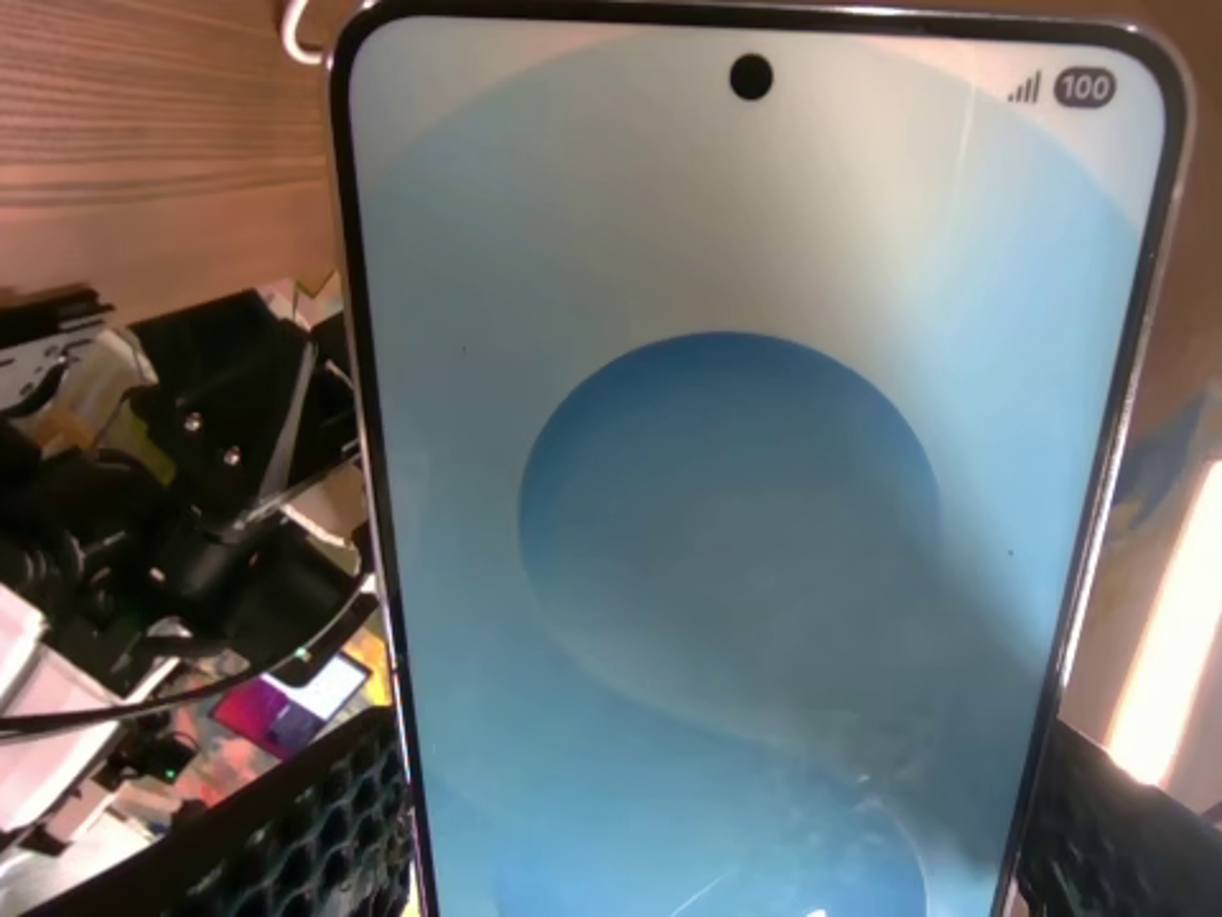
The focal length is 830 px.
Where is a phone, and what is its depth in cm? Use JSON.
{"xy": [757, 233], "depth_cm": 6.9}
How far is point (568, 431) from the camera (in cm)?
7.6
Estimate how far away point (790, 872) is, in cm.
9.4
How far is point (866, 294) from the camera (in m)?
0.071
